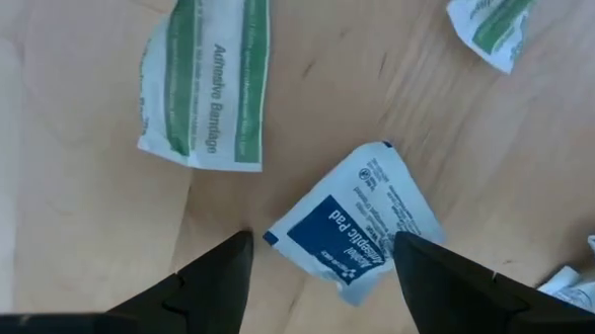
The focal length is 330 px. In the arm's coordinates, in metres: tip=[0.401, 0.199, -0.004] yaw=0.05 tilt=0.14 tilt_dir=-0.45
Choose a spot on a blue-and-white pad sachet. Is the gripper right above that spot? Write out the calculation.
Blue-and-white pad sachet: at (354, 223)
Going straight down, the gripper lands at: (321, 243)
Gap right in the image ≈ 0.007 m
Gap up in the image ≈ 0.014 m
Image right, in the arm's axes = (cos(yaw), sin(yaw)) = (cos(0.05), sin(0.05)) = (0.999, 0.050)
Image up, in the arm's axes = (-sin(yaw), cos(yaw)) = (-0.050, 0.999)
Move = gap right * image right + gap up * image up = 0.007 * (0.999, 0.050) + 0.014 * (-0.050, 0.999) = (0.006, 0.014) m
Goal = tip + move = (0.401, 0.199) + (0.006, 0.014) = (0.407, 0.213) m
Length of the move = sqrt(0.006^2 + 0.014^2) = 0.015 m
Lined up (within 0.02 m)? 0.015 < 0.02, so yes
